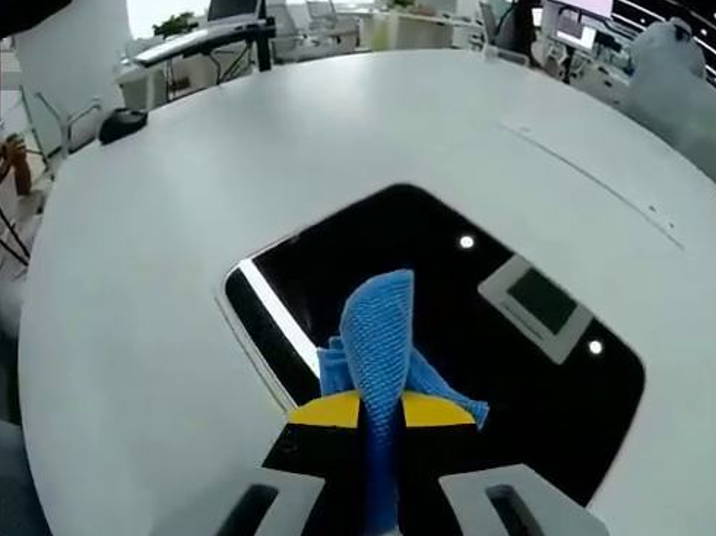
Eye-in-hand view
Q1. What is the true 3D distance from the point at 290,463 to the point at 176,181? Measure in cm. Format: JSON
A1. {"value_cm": 28.3}

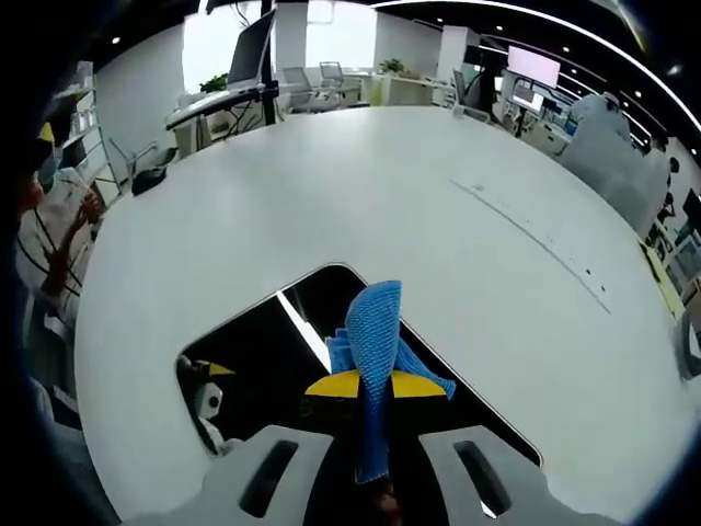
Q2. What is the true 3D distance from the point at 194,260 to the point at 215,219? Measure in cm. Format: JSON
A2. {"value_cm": 6.2}

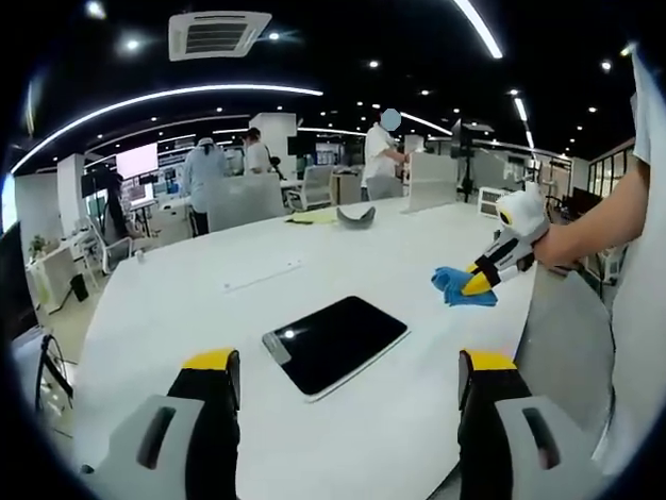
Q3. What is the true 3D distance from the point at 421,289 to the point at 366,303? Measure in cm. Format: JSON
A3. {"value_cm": 15.5}

